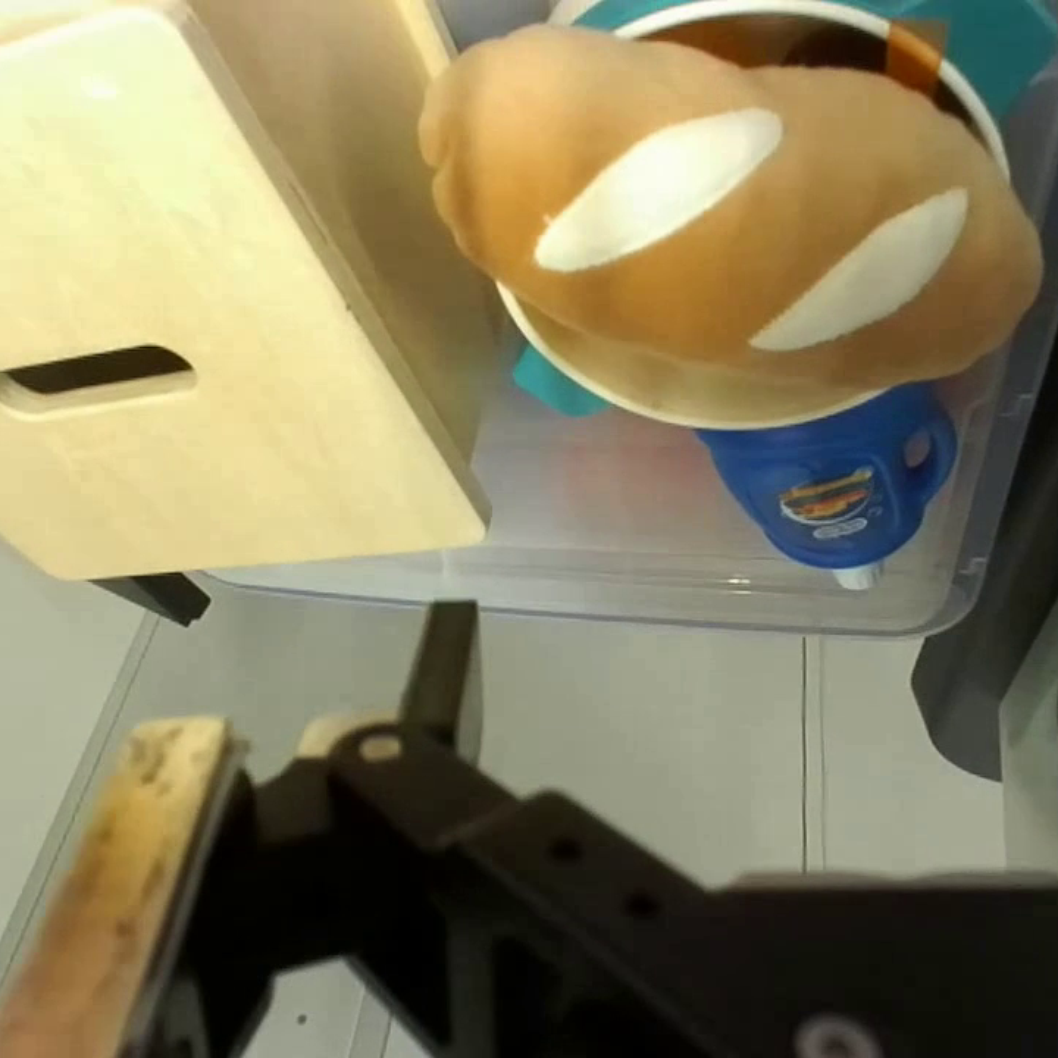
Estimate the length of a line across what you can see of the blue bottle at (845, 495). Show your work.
Actual size ≈ 7.2 cm
Endpoints: (752, 516), (950, 472)
Size in pixels = √((950 - 752)² + (516 - 472)²) = 203 px
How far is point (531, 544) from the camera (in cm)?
48.7
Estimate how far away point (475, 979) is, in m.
0.098
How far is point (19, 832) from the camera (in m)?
1.240
